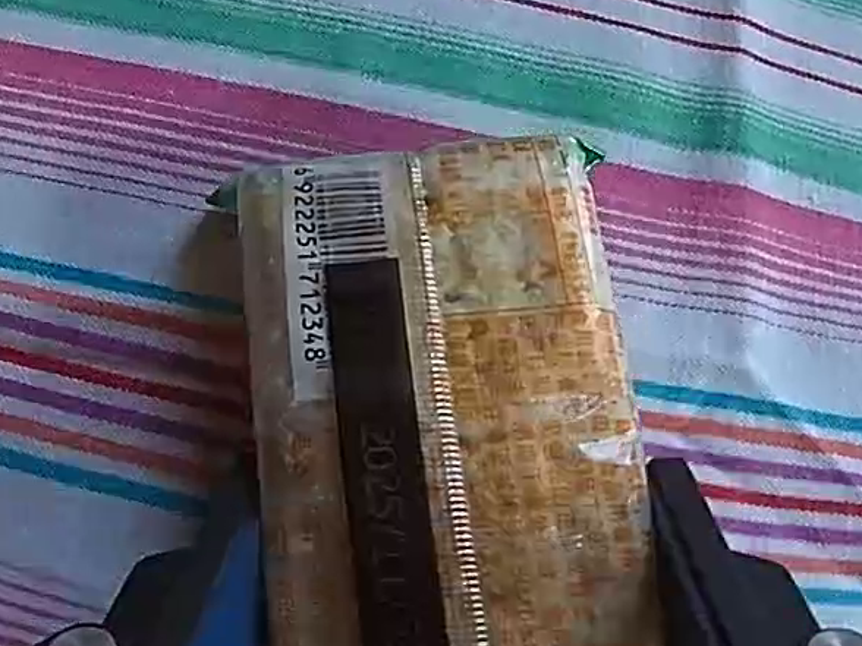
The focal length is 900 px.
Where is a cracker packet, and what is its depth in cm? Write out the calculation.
Pixel: (441, 393)
Edges: (265, 537), (644, 487)
Size in the image = sqrt((644 - 265)**2 + (537 - 487)**2) = 382 px
True size ~ 4.6 cm
Depth = focal length * true size / size in the image = 900 * 4.6 / 382 = 10.8 cm
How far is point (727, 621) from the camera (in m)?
0.083
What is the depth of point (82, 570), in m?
0.114
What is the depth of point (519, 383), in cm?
11.0
